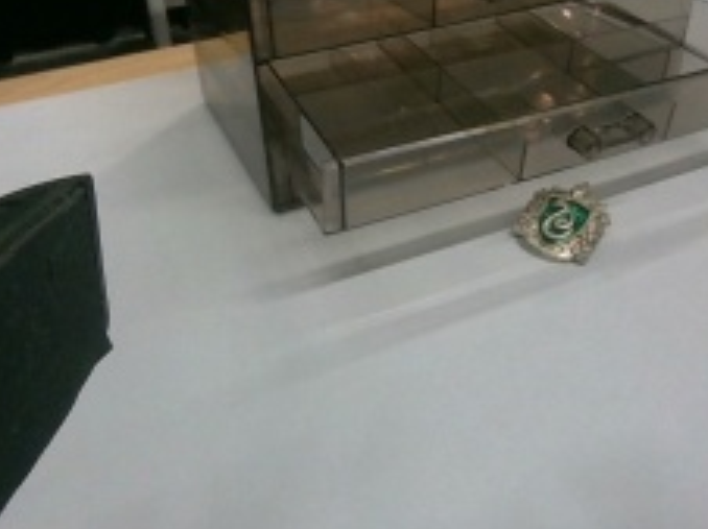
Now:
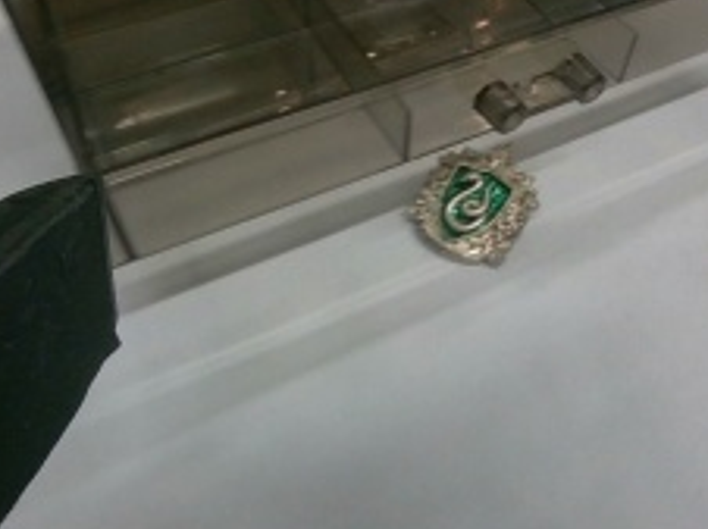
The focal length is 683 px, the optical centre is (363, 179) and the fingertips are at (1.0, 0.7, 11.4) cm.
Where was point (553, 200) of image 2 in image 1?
[620, 223]
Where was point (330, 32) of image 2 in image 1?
[457, 102]
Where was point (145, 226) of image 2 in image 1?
[353, 204]
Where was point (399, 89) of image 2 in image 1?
[520, 125]
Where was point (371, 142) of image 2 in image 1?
[492, 168]
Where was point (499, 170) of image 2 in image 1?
[580, 199]
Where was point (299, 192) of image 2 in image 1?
[444, 196]
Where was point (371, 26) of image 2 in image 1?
[483, 102]
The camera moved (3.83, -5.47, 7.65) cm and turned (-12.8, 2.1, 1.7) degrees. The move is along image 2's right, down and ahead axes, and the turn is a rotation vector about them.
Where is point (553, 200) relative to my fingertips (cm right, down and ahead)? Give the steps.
Same point in image 1: (620, 223)
Lens distortion: small
Corrected for the turn = (620, 223) rotated by (12.8, -2.1, -1.7) degrees = (593, 63)
Parallax in y = 63 - 200 = -137 px
Pixels from centre = 63 - 179 = -116 px
Depth = (focal length * move down - pixels from centre * move ahead) / parallax = (683 * (-5.47) - (-116) * 7.65) / (-137) = (-3736.01 - (-887.4)) / (-137) = -2848.61 / (-137) = 20.8 cm
Right of the camera = (x - centre x) * depth / focal length = (553 - 363) * 20.8 / 683 = 5.8 cm
Down from the camera = (y - centre y) * depth / focal length = (200 - 179) * 20.8 / 683 = 0.6 cm
Offset = (right, down, depth) - fingertips = (5.8, 0.6, 20.8) - (1.0, 0.7, 11.4) = (4.8, -0.1, 9.4) cm
Between the fingers? no
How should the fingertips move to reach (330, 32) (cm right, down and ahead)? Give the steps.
Same point in image 1: (457, 102)
Lens distortion: small
Corrected for the turn = (457, 102) rotated by (12.8, -2.1, -1.7) degrees = (431, -61)
Parallax in x = 431 - 330 = 101 px
Pixels from centre = 431 - 363 = 68 px
Depth = (focal length * move right - pixels from centre * move ahead) / parallax = (683 * 3.83 - 68 * 7.65) / 101 = (2615.89 - 520.2) / 101 = 2095.69 / 101 = 20.7 cm
Right of the camera = (x - centre x) * depth / focal length = (330 - 363) * 20.7 / 683 = -1.0 cm
Down from the camera = (y - centre y) * depth / focal length = (32 - 179) * 20.7 / 683 = -4.5 cm
Offset = (right, down, depth) - fingertips = (-1.0, -4.5, 20.7) - (1.0, 0.7, 11.4) = (-2.0, -5.2, 9.3) cm
Between the fingers? no
